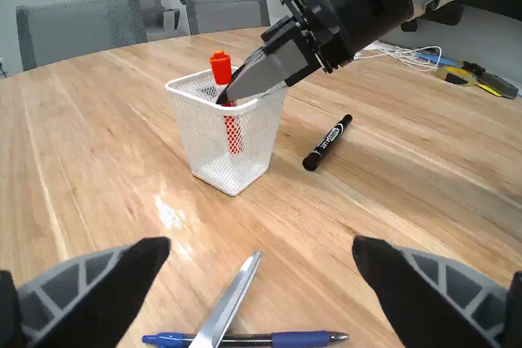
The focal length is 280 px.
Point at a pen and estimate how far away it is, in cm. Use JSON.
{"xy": [170, 343], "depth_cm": 17.0}
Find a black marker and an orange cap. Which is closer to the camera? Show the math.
Black marker: at (312, 160), depth: about 34.1 cm
Orange cap: at (221, 60), depth: about 23.5 cm
Compare the depths: 23.5 < 34.1
Closer to the camera: orange cap
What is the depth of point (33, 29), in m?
0.810
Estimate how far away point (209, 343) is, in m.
0.167
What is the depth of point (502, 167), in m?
0.376
